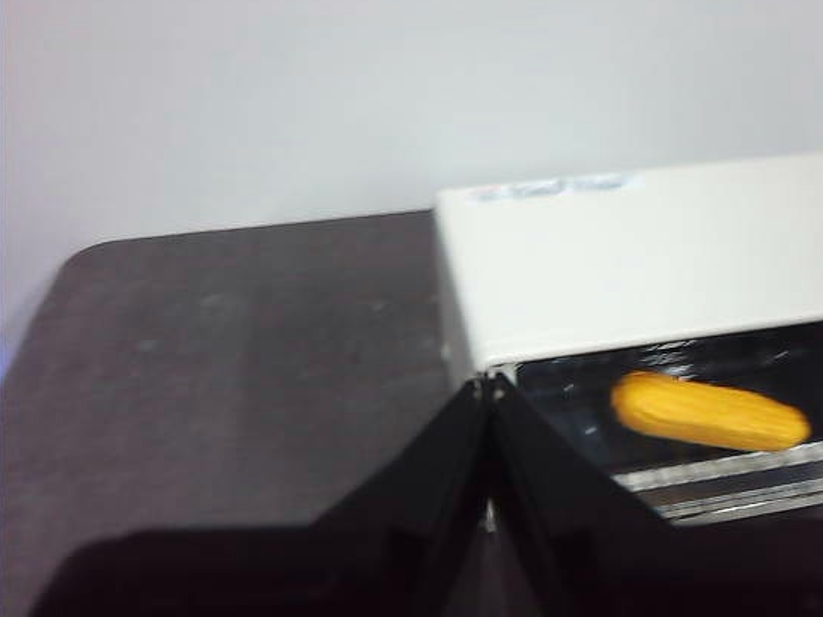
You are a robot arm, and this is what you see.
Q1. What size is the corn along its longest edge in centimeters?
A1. 14.4

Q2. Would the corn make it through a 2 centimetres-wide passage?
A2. No

